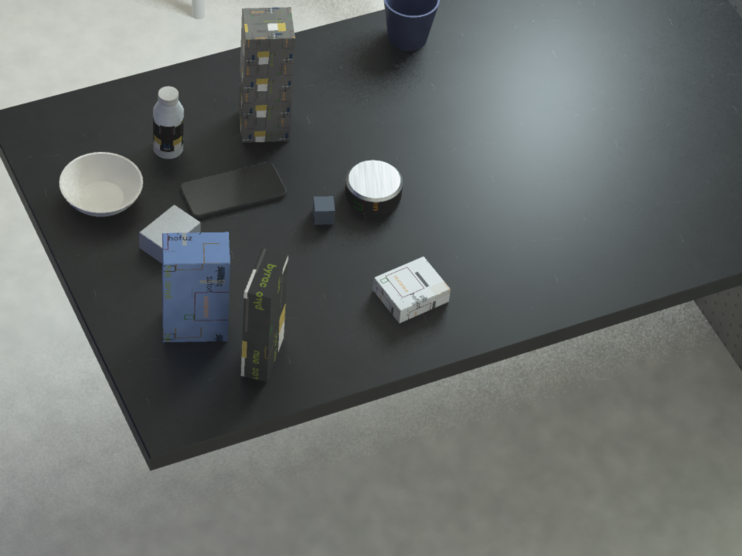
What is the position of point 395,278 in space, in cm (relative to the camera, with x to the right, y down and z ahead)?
(3.5, 0.1, 362.4)

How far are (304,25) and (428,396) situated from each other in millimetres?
943

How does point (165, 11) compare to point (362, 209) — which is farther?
point (165, 11)

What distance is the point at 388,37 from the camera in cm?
398.7

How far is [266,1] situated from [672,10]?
3.749ft

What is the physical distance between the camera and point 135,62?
4844 mm

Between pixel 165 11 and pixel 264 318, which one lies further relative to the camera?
pixel 165 11

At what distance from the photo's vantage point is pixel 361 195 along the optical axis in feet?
12.202

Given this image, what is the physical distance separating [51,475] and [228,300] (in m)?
0.826

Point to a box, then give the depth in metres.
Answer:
(195, 286), 3.470 metres

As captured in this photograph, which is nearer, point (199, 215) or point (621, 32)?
point (199, 215)

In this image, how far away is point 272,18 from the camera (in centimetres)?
369.3

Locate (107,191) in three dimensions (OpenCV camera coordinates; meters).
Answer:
(-0.391, -0.129, 3.734)

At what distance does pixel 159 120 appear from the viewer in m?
3.733

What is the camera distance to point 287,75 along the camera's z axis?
3.723 metres

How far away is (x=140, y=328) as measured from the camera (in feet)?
11.713

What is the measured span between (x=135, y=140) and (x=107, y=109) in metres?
0.079

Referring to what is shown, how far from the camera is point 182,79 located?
3903 millimetres
